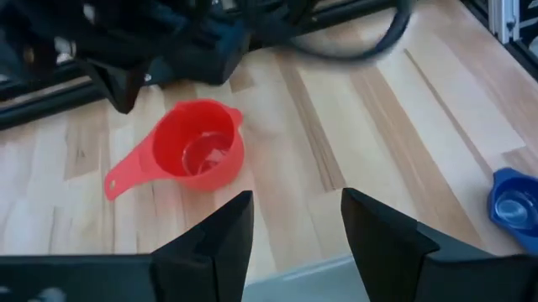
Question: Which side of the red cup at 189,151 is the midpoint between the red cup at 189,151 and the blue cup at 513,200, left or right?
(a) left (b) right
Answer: (b) right

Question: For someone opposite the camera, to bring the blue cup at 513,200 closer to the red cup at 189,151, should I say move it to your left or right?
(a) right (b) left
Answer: (a) right

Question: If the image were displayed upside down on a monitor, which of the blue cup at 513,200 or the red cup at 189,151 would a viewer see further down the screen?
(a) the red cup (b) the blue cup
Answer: (a) the red cup

